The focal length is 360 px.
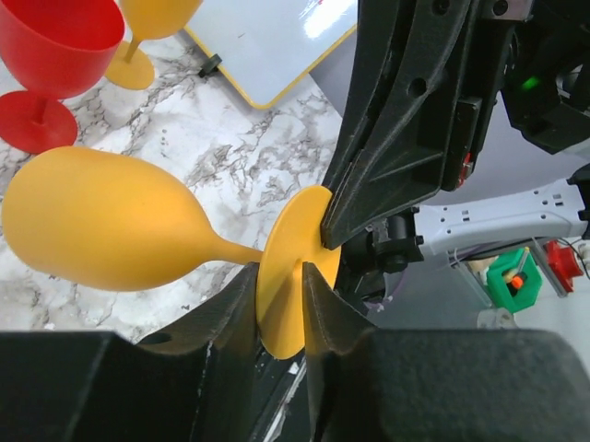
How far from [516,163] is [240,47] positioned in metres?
0.563

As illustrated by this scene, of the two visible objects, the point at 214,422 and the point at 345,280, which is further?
the point at 345,280

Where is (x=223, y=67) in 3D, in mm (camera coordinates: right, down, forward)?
(-113, -239, 545)

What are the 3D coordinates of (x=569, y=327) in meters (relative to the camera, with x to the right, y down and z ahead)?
(1.828, 0.687, 2.407)

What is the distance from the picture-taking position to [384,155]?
0.573ft

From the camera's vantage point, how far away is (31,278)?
1.100 feet

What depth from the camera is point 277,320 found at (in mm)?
145

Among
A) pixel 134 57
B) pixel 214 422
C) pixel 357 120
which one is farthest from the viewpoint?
pixel 134 57

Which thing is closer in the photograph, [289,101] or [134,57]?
[134,57]

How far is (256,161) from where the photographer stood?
56.6cm

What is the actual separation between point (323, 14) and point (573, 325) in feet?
9.110

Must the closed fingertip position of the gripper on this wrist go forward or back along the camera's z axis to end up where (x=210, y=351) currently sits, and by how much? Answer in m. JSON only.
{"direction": "back", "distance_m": 0.087}

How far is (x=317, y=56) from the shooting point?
54.8 cm

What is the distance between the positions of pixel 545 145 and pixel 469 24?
0.502ft

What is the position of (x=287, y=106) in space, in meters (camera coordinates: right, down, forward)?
(-0.020, -0.217, 0.657)

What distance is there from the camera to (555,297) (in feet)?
8.736

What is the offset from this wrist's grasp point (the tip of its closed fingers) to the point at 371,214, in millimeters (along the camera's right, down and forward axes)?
(44, -25, 35)

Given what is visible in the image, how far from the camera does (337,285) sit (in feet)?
1.905

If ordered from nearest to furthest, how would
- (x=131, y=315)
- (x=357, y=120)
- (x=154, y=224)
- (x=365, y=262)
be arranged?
(x=154, y=224) < (x=357, y=120) < (x=131, y=315) < (x=365, y=262)

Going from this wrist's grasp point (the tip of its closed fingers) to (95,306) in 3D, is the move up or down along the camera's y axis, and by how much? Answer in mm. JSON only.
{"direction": "down", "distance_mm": 63}

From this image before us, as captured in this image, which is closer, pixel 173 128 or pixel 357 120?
pixel 357 120

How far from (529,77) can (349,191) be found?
174 millimetres

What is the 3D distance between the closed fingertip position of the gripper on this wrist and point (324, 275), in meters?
0.039

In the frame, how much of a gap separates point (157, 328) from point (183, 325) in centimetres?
34.8

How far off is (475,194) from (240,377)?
81.1cm

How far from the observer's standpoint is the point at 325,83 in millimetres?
779

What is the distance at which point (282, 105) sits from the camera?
649 millimetres
